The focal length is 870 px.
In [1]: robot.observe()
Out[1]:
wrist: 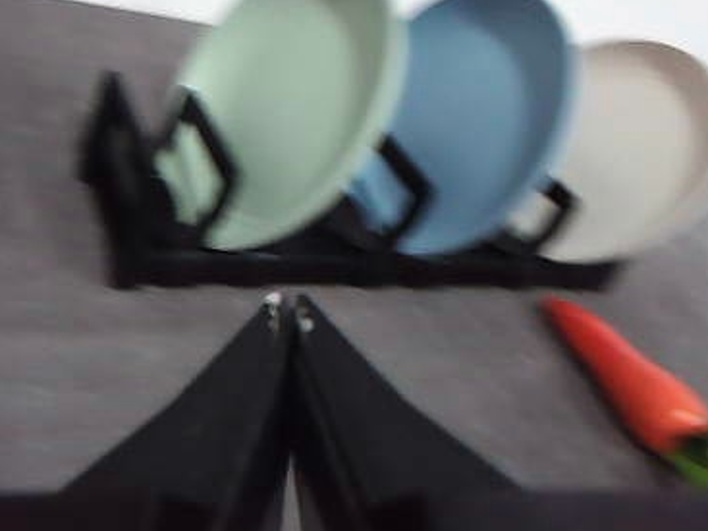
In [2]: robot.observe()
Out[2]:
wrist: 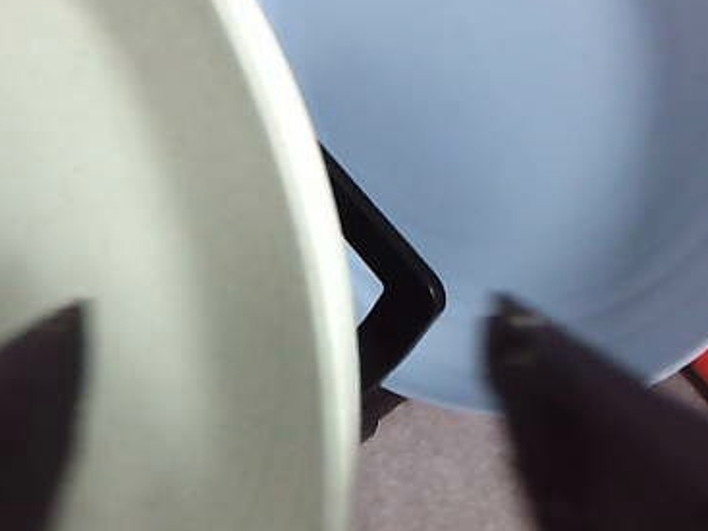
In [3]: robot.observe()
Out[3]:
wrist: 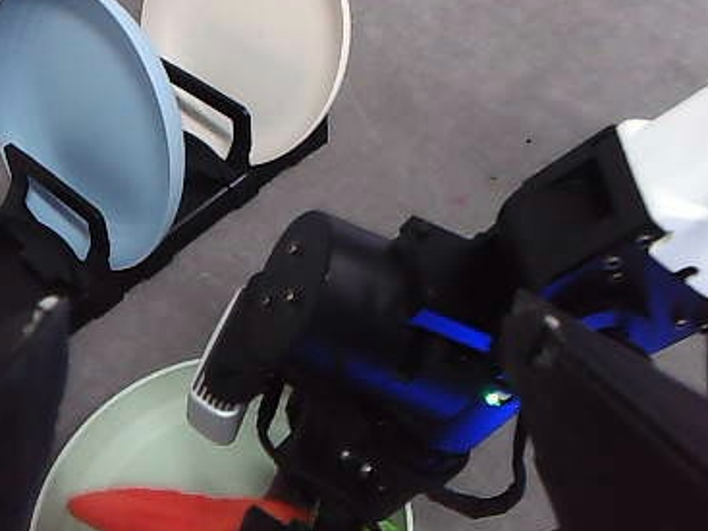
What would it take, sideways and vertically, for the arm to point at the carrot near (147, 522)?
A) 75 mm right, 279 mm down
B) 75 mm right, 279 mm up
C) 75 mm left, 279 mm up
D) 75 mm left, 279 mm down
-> D)
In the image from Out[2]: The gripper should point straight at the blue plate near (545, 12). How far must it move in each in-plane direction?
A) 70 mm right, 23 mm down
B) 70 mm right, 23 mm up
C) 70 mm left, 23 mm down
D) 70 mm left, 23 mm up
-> B)
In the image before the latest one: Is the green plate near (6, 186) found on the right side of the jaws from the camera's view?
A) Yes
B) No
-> B)
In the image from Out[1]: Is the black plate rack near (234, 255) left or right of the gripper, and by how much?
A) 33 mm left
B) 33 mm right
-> A)
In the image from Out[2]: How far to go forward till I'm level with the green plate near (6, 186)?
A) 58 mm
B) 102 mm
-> A)
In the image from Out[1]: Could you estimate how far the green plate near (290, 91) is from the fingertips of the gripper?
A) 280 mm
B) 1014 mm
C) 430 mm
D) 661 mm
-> C)
